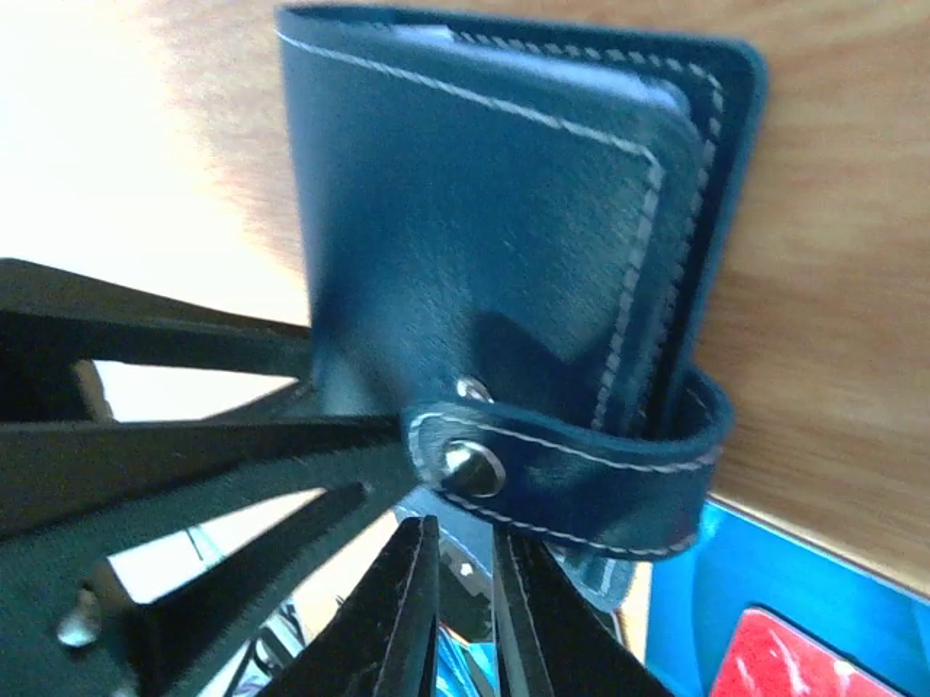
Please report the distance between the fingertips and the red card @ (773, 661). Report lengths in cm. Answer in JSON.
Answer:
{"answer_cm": 5.2}
